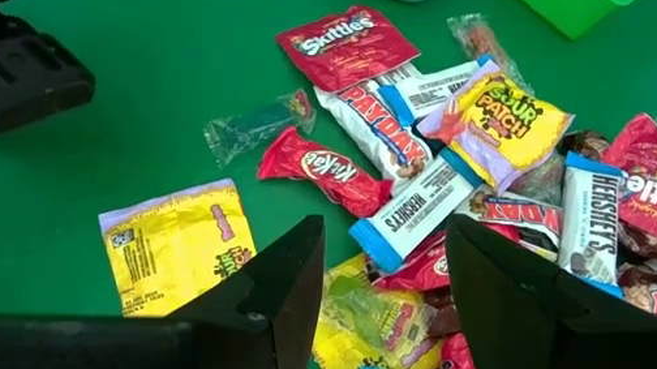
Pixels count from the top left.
1. Suppose the gripper picks items starting from the bottom of the frame and working up. Which of the yellow packet at pixel (177, 237) or the candy at pixel (346, 47) does it pick second?
The candy.
2. Which way should the camera turn, right or left, for the yellow sweet bag at pixel (499, 127) to leave the frame before whatever is at the centre of the current view does?
Left.
3. If the wrist turned the camera away from the yellow sweet bag at pixel (499, 127), would it be turning right or left?
Left.
4. Does the left half of the photo contain more or less of the yellow packet at pixel (177, 237) than the right half?
More.
5. If the yellow packet at pixel (177, 237) were moved to the other side of the candy at pixel (346, 47), which way would it travel in the picture, left or right?
Right.
